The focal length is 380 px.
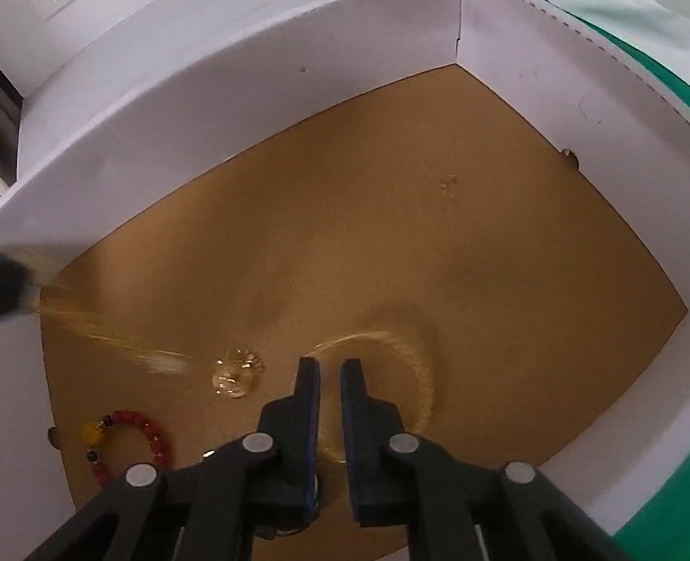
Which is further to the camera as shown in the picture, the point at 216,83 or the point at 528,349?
the point at 216,83

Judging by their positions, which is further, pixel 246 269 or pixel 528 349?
pixel 246 269

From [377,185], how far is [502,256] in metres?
0.095

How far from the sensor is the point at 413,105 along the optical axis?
0.276 m

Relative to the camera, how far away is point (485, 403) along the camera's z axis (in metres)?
0.183

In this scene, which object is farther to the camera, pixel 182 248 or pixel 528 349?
pixel 182 248

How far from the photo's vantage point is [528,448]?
0.169 m

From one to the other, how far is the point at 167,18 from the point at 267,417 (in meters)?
0.693

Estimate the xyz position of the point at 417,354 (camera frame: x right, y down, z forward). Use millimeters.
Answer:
(39, 40, 199)

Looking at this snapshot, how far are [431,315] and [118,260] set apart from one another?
0.231 metres

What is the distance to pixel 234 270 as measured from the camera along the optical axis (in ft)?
0.778

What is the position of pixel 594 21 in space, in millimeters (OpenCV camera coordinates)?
(306, -304, 299)

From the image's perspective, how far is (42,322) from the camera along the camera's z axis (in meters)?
0.246

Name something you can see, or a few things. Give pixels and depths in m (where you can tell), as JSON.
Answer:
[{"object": "box", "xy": [232, 88], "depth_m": 0.226}, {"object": "blurred gold chain necklace", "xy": [105, 333]}]

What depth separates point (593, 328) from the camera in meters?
0.188

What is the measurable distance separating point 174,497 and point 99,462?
7.77 inches

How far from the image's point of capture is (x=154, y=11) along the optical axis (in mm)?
525

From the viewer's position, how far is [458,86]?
280 mm
